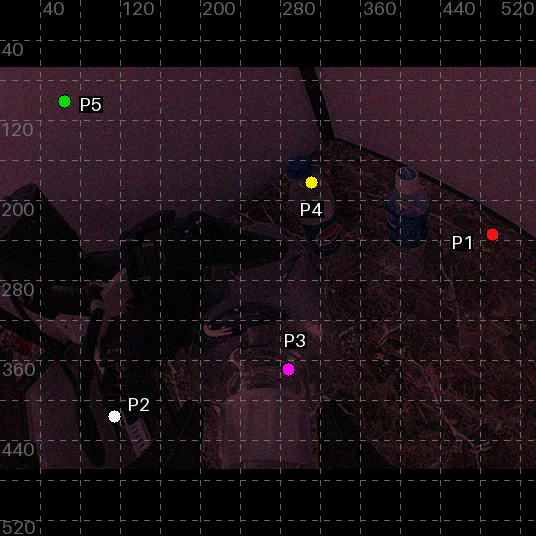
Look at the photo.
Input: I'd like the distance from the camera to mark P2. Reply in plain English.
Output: Roughly 0.495 meters.
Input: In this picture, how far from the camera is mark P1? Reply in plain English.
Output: Close to 0.421 meters.
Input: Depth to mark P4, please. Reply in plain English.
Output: Roughly 0.363 meters.
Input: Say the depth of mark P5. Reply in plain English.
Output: Maybe 0.399 meters.
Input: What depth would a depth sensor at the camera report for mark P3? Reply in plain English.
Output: The camera is 0.096 meters from mark P3.
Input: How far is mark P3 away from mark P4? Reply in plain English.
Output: Around 0.311 meters, point to point.
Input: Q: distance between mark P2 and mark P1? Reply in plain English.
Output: Roughly 0.839 meters in a straight line.
